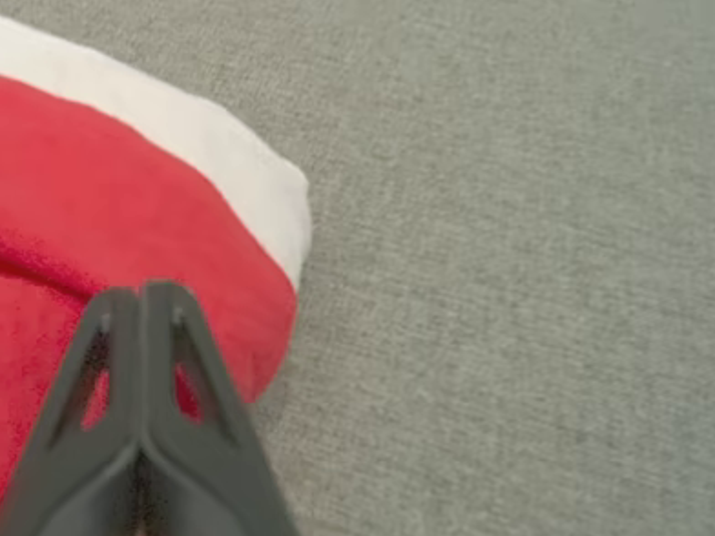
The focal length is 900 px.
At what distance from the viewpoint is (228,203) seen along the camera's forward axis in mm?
150

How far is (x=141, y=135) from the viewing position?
5.60 inches

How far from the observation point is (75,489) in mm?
72

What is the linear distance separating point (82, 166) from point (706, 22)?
0.226m

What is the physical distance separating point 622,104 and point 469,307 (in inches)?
3.51

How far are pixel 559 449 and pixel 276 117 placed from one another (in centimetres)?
9.5

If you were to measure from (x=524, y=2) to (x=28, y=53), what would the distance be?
0.176 meters

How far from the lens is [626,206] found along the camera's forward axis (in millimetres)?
217

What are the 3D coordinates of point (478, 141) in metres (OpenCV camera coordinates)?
(0.027, -0.029, 0.223)

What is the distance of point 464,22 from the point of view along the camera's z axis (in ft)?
0.872

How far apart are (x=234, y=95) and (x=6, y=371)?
0.402 feet

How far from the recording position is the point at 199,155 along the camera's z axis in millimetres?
152

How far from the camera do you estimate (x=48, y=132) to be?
0.134m

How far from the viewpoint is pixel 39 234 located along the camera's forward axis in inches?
4.67

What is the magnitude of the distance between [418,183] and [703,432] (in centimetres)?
7.2

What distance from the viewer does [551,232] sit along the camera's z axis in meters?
0.206

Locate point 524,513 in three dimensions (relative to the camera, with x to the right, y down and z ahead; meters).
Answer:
(0.026, 0.040, 0.159)

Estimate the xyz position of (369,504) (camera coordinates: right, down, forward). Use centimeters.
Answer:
(0.2, 3.8, 15.3)
